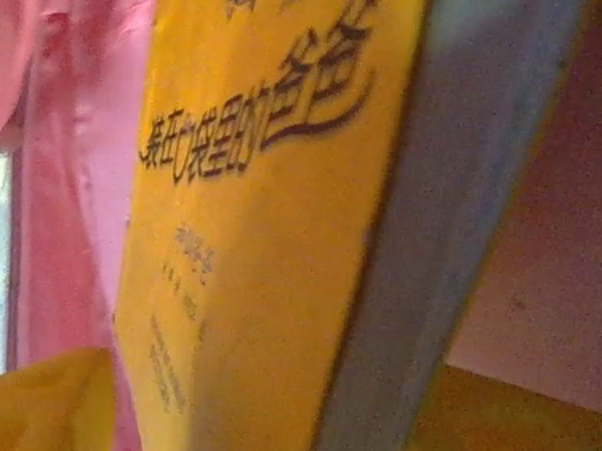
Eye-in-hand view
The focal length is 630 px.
sideways alignment to the book at column 269, row 77 ... 0.5cm to the right
the book at column 269, row 77 z-depth ... 8.6cm
Gripper-view vertical move to the book at column 269, row 77 ... Up
